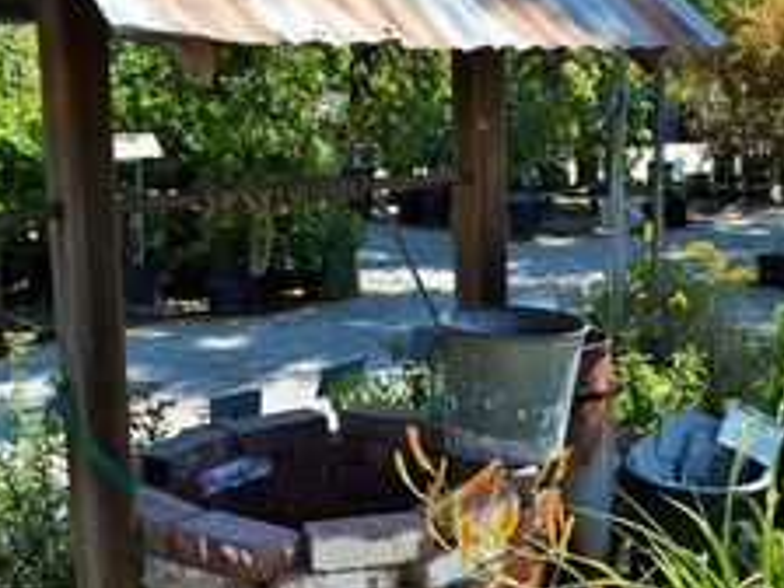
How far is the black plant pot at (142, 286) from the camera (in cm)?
878.9
